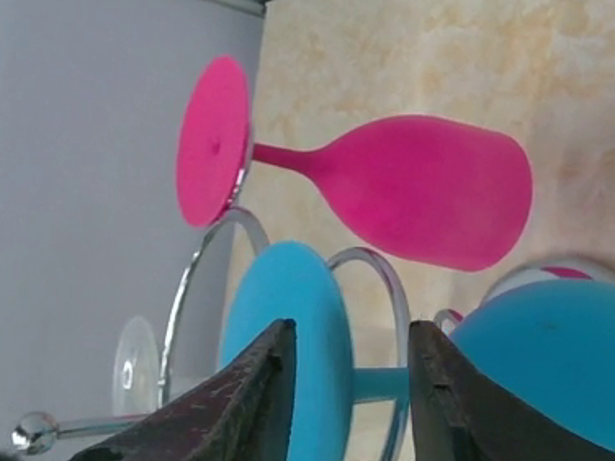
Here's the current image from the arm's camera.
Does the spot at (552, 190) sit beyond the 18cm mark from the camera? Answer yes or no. Yes.
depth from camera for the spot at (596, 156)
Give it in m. Its depth is about 0.381m.
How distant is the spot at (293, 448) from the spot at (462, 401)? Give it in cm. It comes to 7.8cm.
